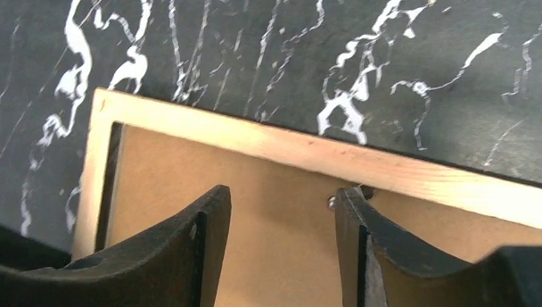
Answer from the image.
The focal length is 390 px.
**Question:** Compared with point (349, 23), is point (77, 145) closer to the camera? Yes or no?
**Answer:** No

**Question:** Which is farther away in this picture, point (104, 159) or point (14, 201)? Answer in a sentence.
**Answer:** Point (14, 201) is the more distant one.

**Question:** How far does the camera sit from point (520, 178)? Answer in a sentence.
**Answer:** I'd say 0.157 meters.

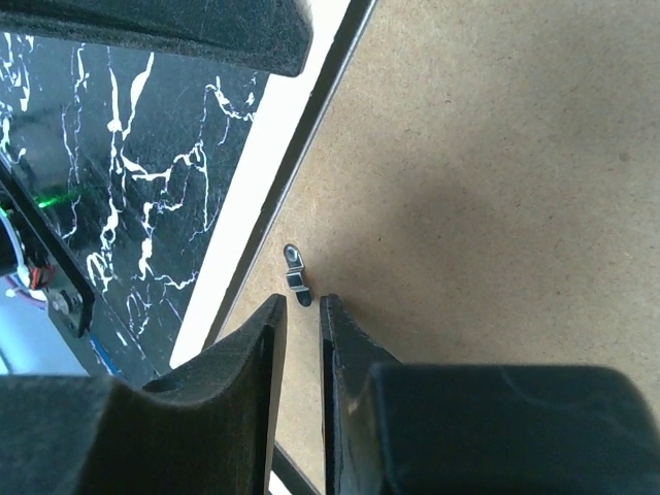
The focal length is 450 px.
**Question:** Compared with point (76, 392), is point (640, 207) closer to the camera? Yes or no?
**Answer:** No

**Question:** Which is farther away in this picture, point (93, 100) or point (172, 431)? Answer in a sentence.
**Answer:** Point (93, 100) is the more distant one.

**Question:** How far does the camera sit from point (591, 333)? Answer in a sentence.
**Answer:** I'd say 0.103 meters.

